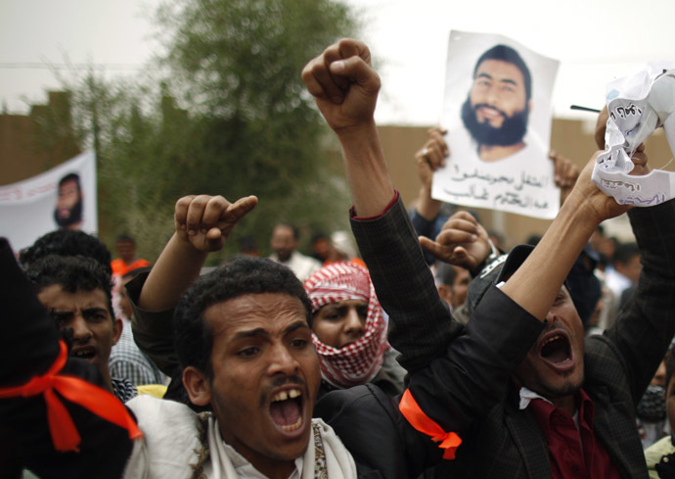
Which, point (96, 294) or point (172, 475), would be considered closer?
point (172, 475)

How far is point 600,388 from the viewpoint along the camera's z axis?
217 centimetres

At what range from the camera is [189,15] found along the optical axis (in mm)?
14461

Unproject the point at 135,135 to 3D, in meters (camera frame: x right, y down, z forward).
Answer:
(-4.28, -2.20, 13.56)

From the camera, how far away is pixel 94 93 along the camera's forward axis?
12836mm

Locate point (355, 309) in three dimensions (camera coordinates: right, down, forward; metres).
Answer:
(0.09, 0.34, 3.12)

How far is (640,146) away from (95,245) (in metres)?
2.51

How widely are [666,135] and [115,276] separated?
486 cm

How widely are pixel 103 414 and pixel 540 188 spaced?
8.59 feet

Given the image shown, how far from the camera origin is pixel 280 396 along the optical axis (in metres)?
1.72

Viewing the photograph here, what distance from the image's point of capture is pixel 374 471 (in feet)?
5.88

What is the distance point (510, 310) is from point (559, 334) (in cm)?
43

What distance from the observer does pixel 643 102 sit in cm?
180

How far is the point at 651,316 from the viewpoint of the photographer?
2250 mm

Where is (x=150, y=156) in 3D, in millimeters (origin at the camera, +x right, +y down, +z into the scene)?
(-4000, -1776, 13672)

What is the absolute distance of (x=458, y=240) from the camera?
95.7 inches

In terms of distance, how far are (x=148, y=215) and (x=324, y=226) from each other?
12.8 ft

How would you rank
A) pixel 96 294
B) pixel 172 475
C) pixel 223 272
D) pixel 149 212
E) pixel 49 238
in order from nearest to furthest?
pixel 172 475 < pixel 223 272 < pixel 96 294 < pixel 49 238 < pixel 149 212

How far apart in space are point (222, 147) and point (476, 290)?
12.8m

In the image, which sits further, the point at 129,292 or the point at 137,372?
the point at 137,372

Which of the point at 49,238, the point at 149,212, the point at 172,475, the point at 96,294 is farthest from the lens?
the point at 149,212

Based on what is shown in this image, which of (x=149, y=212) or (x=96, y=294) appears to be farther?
(x=149, y=212)

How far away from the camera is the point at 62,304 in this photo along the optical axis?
2.33m
